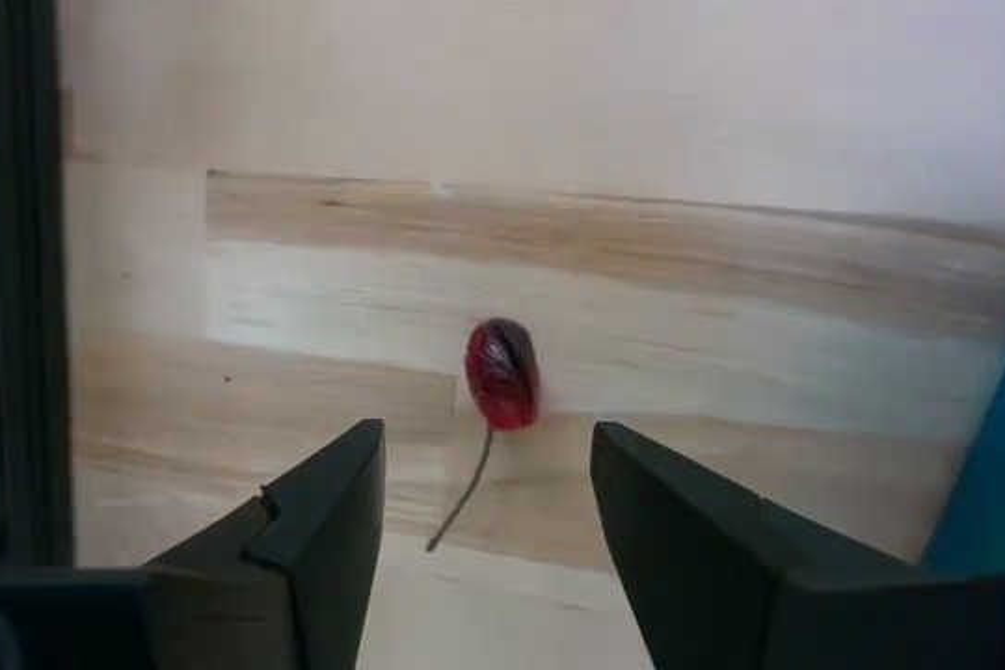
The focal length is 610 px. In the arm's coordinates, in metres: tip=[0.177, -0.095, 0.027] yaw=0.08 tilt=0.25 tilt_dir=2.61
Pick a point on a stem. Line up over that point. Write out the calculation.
Stem: pixel (486, 451)
Spot straight below the gripper: (501, 412)
Gap right in the picture ≈ -0.005 m
Gap up in the picture ≈ -0.016 m
Picture right, in the arm's axes = (cos(yaw), sin(yaw)) = (cos(0.08), sin(0.08)) = (0.997, 0.080)
Picture up, in the arm's axes = (-sin(yaw), cos(yaw)) = (-0.080, 0.997)
Move = gap right · picture right + gap up · picture up = -0.005 · (0.997, 0.080) + (-0.016) · (-0.080, 0.997) = (-0.004, -0.016) m
Target = tip + move = (0.177, -0.095) + (-0.004, -0.016) = (0.173, -0.111) m
Length of the move = √((-0.004)² + (-0.016)²) = 0.016 m
Lined up before moving (within 0.02 m)? 0.016 < 0.02, so yes
